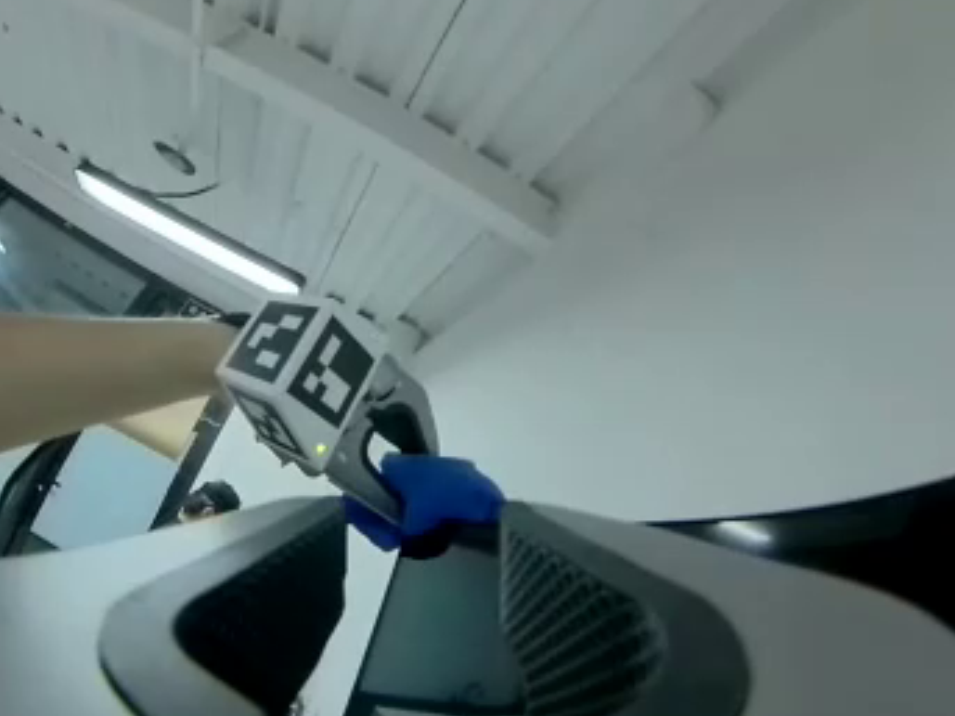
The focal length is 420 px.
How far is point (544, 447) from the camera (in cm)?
102.1
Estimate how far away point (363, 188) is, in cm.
175.3
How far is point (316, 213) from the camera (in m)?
1.99
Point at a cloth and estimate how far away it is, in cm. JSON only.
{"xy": [441, 494], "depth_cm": 30.7}
